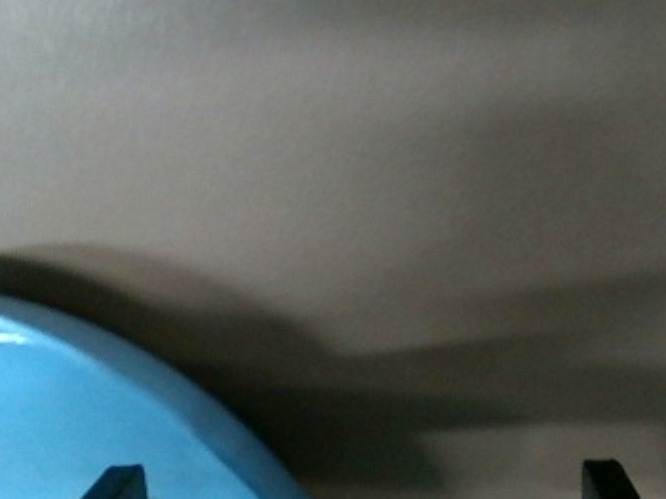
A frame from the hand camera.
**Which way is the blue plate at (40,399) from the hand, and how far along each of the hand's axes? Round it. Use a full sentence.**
Measured from the fingertips in the gripper frame, the blue plate lies 9 centimeters to the left, 0 centimeters up and 3 centimeters forward.

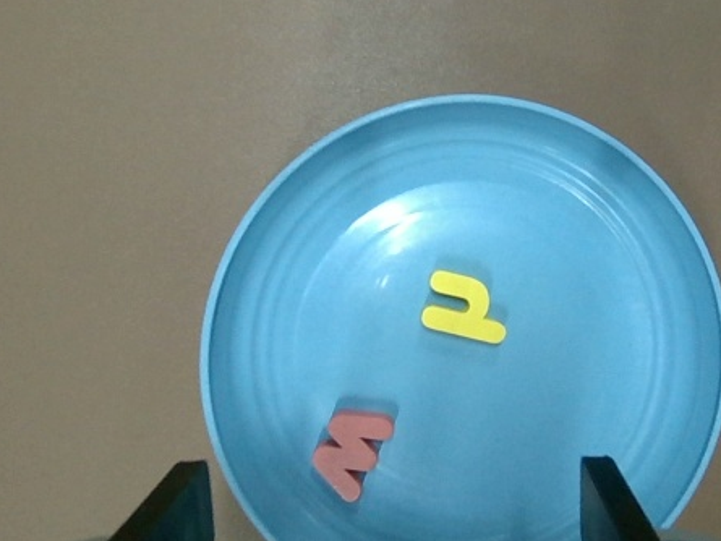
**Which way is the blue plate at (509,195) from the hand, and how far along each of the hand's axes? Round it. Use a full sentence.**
Measured from the fingertips in the gripper frame, the blue plate lies 4 centimeters to the right, 7 centimeters up and 9 centimeters forward.

